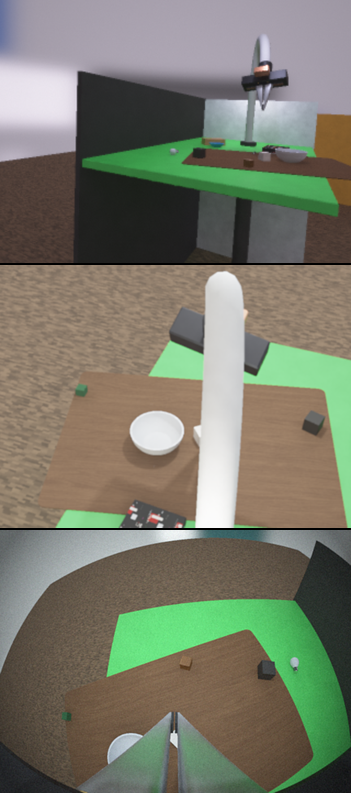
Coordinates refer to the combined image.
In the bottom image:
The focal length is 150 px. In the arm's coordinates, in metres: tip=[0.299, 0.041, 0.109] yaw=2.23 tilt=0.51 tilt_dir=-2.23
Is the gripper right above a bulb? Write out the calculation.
Bulb: at (294, 663)
Going straight down, the gripper lands at: (186, 727)
Error right in the image ≈ 0.287 m
Error up in the image ≈ 0.127 m
Image right, in the arm's axes = (cos(yaw), sin(yaw)) = (cos(2.23), sin(2.23)) = (-0.612, 0.790)
Image up, in the arm's axes = (-sin(yaw), cos(yaw)) = (-0.790, -0.612)
Move = error right × image right + error up × image up = 0.287 × (-0.612, 0.790) + 0.127 × (-0.790, -0.612) = (-0.276, 0.149) m
Target = tip + move = (0.299, 0.041) + (-0.276, 0.149) = (0.023, 0.190) m
Length of the move = √((-0.276)² + 0.149²) = 0.314 m
Lined up (within 0.02 m)? 0.314 ≥ 0.02, so no
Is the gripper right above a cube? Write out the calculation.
Cube: at (266, 669)
Going straight down, the gripper lands at: (186, 727)
Error right in the image ≈ 0.182 m
Error up in the image ≈ 0.109 m
Image right, in the arm's axes = (cos(yaw), sin(yaw)) = (cos(2.23), sin(2.23)) = (-0.612, 0.790)
Image up, in the arm's axes = (-sin(yaw), cos(yaw)) = (-0.790, -0.612)
Move = error right × image right + error up × image up = 0.182 × (-0.612, 0.790) + 0.109 × (-0.790, -0.612) = (-0.197, 0.077) m
Target = tip + move = (0.299, 0.041) + (-0.197, 0.077) = (0.102, 0.118) m
Length of the move = √((-0.197)² + 0.077²) = 0.212 m
Lined up (within 0.02 m)? 0.212 ≥ 0.02, so no
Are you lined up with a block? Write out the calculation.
Block: at (186, 663)
Going straight down, the gripper lands at: (186, 727)
Error right in the image ≈ 0.000 m
Error up in the image ≈ 0.139 m
Image right, in the arm's axes = (cos(yaw), sin(yaw)) = (cos(2.23), sin(2.23)) = (-0.612, 0.790)
Image up, in the arm's axes = (-sin(yaw), cos(yaw)) = (-0.790, -0.612)
Move = error right × image right + error up × image up = 0.000 × (-0.612, 0.790) + 0.139 × (-0.790, -0.612) = (-0.110, -0.085) m
Target = tip + move = (0.299, 0.041) + (-0.110, -0.085) = (0.189, -0.044) m
Length of the move = √((-0.110)² + (-0.085)²) = 0.139 m
Lined up (within 0.02 m)? 0.139 ≥ 0.02, so no
